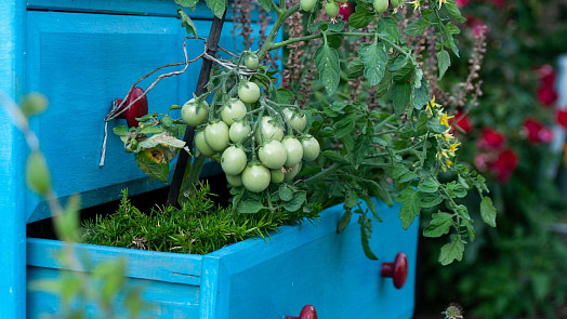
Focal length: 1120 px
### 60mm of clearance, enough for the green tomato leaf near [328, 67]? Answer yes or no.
Yes.

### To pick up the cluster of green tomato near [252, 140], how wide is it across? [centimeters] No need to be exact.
16cm.

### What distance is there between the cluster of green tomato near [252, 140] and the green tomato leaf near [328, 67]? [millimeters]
144mm.

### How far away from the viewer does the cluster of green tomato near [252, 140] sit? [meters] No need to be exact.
1.29m.

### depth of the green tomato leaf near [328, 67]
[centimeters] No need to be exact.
136cm.

